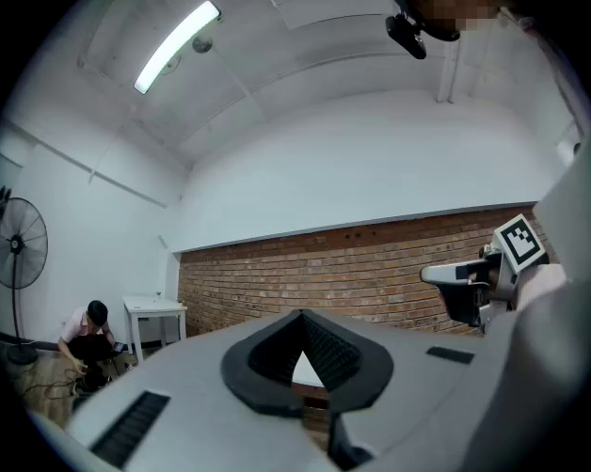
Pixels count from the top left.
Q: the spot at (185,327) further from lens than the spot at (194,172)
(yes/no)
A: No
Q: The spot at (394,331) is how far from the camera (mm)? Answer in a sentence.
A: It's about 62 mm away.
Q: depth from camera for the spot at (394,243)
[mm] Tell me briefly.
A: Somewhere near 854 mm.
